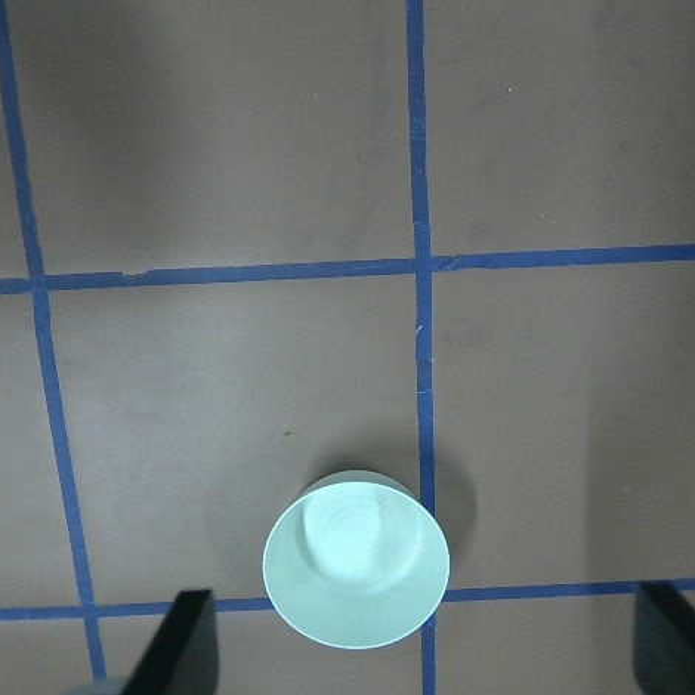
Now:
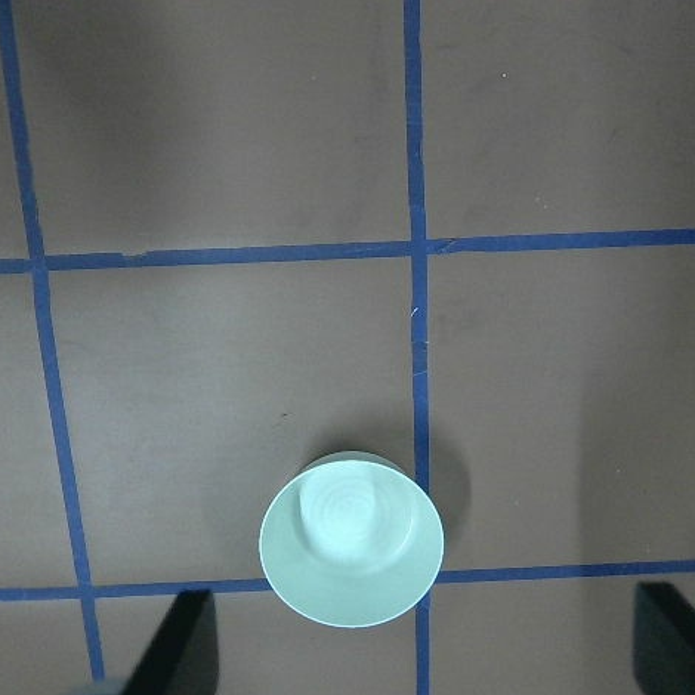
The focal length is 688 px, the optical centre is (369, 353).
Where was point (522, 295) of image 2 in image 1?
[529, 312]
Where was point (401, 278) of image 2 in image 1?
[405, 296]
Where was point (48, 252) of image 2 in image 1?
[48, 271]
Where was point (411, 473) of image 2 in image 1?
[416, 493]
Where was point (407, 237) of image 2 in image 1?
[411, 254]
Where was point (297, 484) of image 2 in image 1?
[302, 504]
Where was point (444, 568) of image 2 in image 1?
[450, 587]
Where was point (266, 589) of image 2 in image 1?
[269, 608]
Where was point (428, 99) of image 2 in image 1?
[431, 115]
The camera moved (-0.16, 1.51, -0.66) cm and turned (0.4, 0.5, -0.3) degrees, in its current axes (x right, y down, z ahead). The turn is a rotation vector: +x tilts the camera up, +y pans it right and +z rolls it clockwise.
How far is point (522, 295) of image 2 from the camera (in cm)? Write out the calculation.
Same point in image 1: (529, 312)
Lens distortion: small
Without the rotation = (529, 312) rotated by (-0.4, -0.5, 0.3) degrees = (523, 318)
Parallax in y = 318 - 295 = 23 px
Pixels from centre = 318 - 353 = -35 px
Depth = (focal length * move down - pixels from centre * move ahead) / parallax = (688 * 1.51 - (-35) * (-0.66)) / 23 = (1038.88 - 23.1) / 23 = 1015.78 / 23 = 44.2 cm
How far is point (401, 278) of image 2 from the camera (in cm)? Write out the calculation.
Same point in image 1: (405, 296)
Lens distortion: small
Without the rotation = (405, 296) rotated by (-0.4, -0.5, 0.3) degrees = (399, 301)
Parallax in y = 301 - 278 = 23 px
Pixels from centre = 301 - 353 = -52 px
Depth = (focal length * move down - pixels from centre * move ahead) / parallax = (688 * 1.51 - (-52) * (-0.66)) / 23 = (1038.88 - 34.32) / 23 = 1004.56 / 23 = 43.7 cm
